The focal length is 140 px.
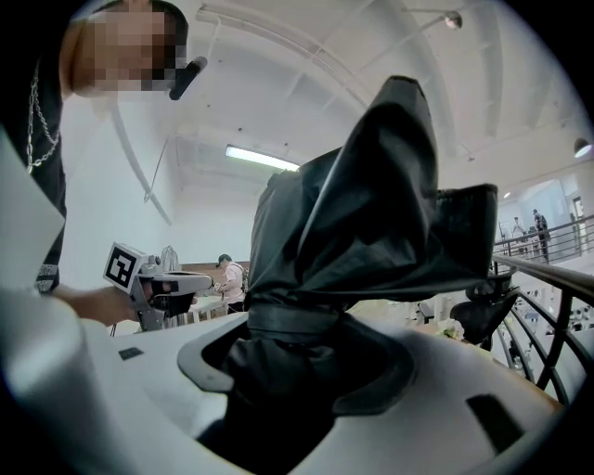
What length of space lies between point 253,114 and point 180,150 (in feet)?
4.179

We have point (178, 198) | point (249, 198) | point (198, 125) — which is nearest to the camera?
point (198, 125)

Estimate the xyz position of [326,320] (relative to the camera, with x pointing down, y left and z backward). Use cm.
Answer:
(5.0, -1.7, -7.8)

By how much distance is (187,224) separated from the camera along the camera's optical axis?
2.195 m

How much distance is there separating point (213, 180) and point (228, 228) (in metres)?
1.014

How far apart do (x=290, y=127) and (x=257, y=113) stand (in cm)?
55.9

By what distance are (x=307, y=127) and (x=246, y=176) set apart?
1.477m

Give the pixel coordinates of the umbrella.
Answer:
(370, 232)

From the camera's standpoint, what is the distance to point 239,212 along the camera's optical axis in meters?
2.808

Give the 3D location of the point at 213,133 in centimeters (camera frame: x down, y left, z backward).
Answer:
(-157.0, 123.6, -160.4)

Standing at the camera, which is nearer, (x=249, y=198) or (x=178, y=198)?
(x=178, y=198)

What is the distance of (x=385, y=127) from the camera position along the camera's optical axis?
69mm

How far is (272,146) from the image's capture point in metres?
2.127

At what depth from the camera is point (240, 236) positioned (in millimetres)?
2765

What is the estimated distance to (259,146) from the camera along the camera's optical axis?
6.731 ft

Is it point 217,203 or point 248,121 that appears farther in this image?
point 217,203

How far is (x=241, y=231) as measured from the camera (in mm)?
2784

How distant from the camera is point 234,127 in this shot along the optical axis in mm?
1650
